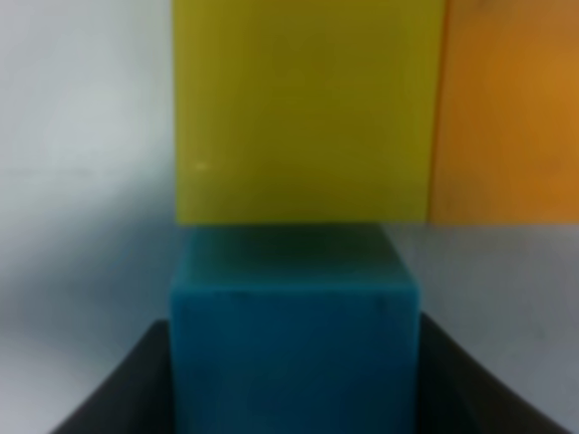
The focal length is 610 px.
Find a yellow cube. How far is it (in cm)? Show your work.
Position in the image: (306, 51)
Opposite edges: (176, 87), (437, 87)
Span in the image = 437 - 176 = 261 px
Real span ≈ 4.3 cm
Depth = focal length · real span / span in the image = 610 · 4.3 / 261 = 10.0 cm
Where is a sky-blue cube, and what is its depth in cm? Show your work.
Position in the image: (295, 318)
Opposite edges: (172, 329), (417, 329)
Span in the image = 417 - 172 = 245 px
Real span ≈ 3.9 cm
Depth = focal length · real span / span in the image = 610 · 3.9 / 245 = 9.7 cm
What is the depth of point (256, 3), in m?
0.096
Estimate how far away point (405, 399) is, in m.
0.101
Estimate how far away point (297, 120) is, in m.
0.095
